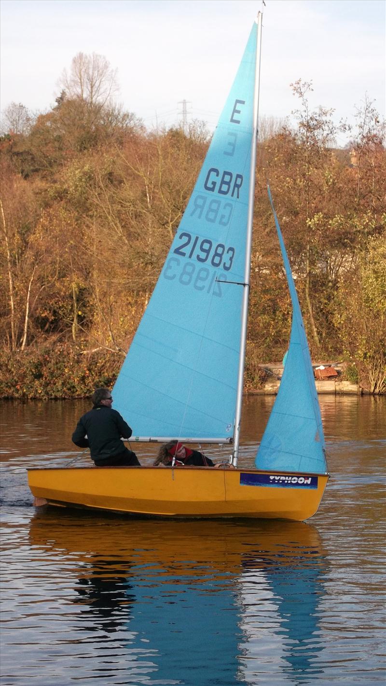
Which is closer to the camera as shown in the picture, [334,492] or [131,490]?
[131,490]

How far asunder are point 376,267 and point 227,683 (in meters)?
25.7

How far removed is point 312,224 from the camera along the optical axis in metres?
35.0

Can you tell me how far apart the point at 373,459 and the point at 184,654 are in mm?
10758

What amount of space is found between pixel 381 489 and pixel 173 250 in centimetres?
514

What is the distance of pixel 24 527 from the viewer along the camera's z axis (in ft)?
40.7

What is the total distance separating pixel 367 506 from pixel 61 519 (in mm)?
4338

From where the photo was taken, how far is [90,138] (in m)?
52.2

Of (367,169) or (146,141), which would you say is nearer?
(367,169)

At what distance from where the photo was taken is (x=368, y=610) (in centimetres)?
841

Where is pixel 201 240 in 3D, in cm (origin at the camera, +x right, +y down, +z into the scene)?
(12, -139, 1271)

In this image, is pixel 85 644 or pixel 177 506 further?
pixel 177 506

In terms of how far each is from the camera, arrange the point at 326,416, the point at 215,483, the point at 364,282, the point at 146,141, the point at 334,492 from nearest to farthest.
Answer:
the point at 215,483 → the point at 334,492 → the point at 326,416 → the point at 364,282 → the point at 146,141

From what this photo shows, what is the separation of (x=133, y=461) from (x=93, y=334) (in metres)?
22.0

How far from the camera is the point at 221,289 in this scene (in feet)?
41.5

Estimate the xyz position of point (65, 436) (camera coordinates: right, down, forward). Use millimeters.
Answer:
(-2906, 2145, 21297)

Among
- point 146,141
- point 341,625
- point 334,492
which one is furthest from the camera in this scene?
point 146,141

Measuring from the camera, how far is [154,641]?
7711 mm

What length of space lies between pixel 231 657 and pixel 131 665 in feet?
2.56

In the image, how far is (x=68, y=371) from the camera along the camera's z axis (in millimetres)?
31500

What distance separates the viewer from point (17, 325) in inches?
1335

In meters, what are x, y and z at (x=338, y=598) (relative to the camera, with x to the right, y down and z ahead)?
(1.39, 2.44, 8.90)

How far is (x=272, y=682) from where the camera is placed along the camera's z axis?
6.77m
